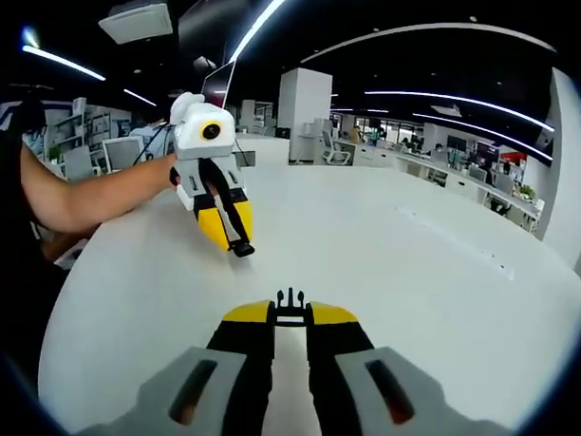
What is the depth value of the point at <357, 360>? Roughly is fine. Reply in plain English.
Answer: I'd estimate 0.05 metres.
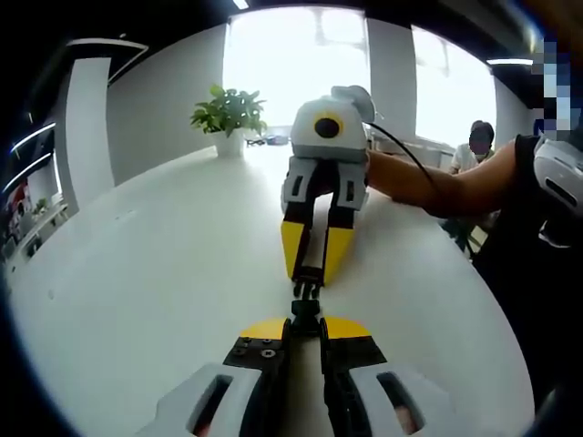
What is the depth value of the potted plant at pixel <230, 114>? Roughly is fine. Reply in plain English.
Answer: I'd estimate 0.70 metres.
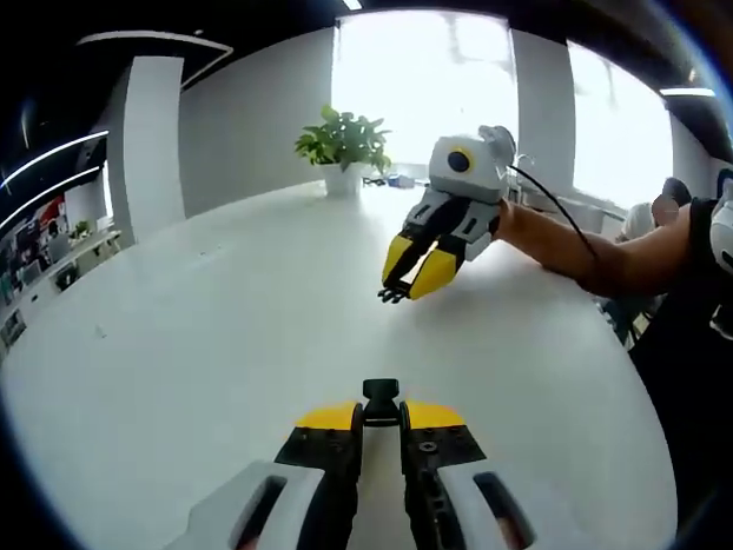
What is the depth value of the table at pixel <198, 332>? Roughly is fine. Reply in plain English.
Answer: I'd estimate 0.20 metres.
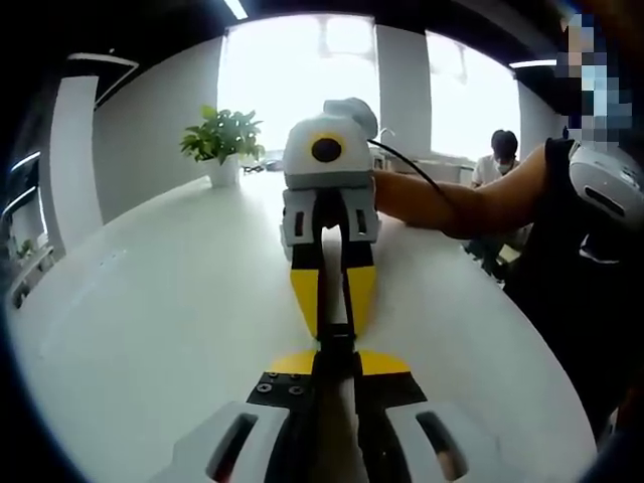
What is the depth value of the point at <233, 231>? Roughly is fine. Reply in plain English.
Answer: I'd estimate 0.33 metres.
